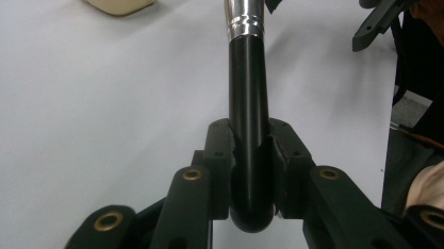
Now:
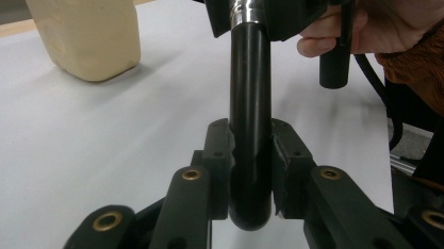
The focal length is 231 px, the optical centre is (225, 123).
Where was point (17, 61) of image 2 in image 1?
out of view
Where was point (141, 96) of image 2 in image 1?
[160, 33]
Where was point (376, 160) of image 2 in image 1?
[378, 108]
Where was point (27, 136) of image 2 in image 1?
[59, 60]
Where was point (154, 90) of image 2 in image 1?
[173, 29]
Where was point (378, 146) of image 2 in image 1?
[382, 97]
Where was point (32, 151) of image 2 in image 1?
[66, 73]
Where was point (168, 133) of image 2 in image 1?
[188, 68]
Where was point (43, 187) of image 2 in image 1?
[80, 104]
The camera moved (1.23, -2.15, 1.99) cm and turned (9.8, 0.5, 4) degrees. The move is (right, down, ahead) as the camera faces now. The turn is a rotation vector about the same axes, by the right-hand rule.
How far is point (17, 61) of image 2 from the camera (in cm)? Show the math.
Match in image 1: out of view, so can't triangulate
Depth by eye ~ 27.3 cm
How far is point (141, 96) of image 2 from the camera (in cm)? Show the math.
Match in image 1: (160, 33)
Lens distortion: small
Without the rotation = (160, 33) rotated by (-9.8, -0.5, -4) degrees = (156, 80)
Shift in y = 80 - 96 = -16 px
Pixels from centre = 80 - 123 = -43 px
Depth = (focal length * move down - pixels from centre * move ahead) / shift = (231 * (-2.15) - (-43) * 1.99) / (-16) = (-496.65 - (-85.57)) / (-16) = -411.08 / (-16) = 25.7 cm
